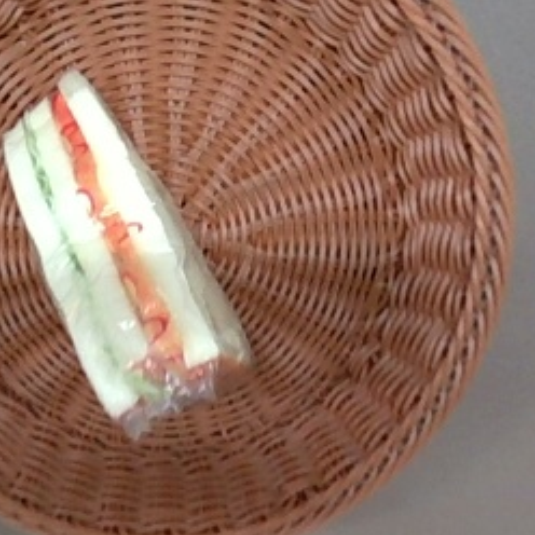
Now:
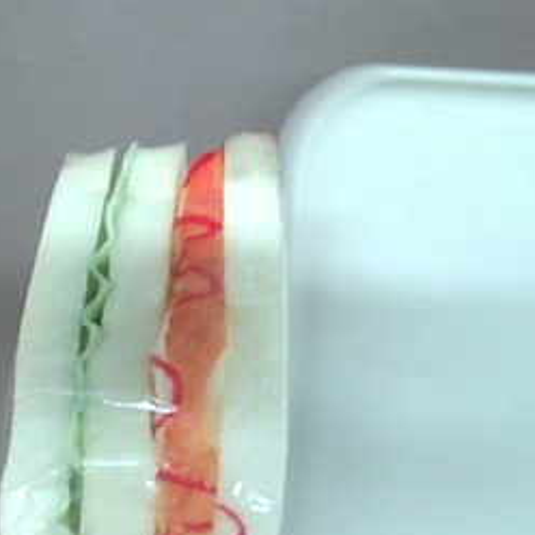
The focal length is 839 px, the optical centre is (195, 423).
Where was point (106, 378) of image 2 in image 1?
out of view
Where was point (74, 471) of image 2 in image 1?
out of view
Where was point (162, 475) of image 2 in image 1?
out of view
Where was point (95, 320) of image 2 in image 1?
out of view
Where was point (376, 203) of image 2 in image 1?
out of view
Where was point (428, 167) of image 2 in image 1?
out of view
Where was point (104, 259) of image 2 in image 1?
out of view
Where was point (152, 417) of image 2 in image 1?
out of view
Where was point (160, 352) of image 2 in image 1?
out of view
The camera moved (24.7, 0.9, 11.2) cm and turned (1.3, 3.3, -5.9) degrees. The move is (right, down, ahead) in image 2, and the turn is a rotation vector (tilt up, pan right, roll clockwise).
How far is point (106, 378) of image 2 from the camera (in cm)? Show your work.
In image 1: out of view, so can't triangulate
Depth by eye: about 13.8 cm
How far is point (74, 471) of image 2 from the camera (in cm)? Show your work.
In image 1: out of view, so can't triangulate
Depth by eye: about 13.4 cm
